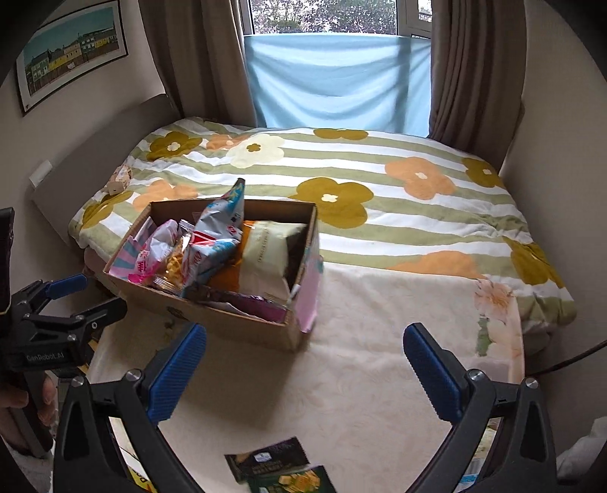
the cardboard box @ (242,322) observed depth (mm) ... 224
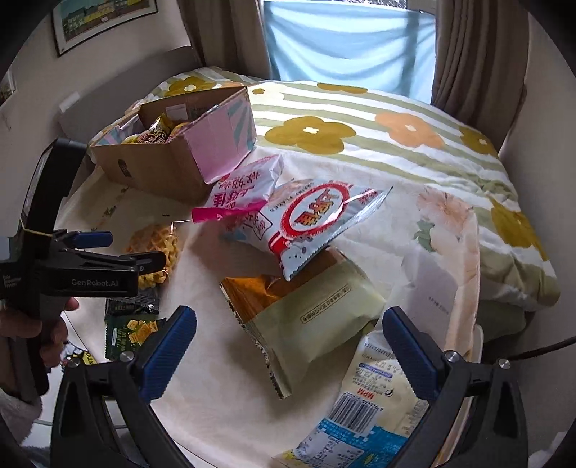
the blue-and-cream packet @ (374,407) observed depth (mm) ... 108
